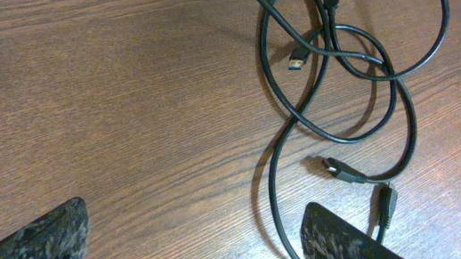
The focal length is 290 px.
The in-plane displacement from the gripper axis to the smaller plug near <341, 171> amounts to 13.1 cm right and 9.4 cm down.
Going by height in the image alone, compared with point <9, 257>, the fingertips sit higher.
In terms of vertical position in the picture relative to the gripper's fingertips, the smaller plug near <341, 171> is further up.
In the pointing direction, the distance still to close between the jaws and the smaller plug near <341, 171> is 14.6 cm.
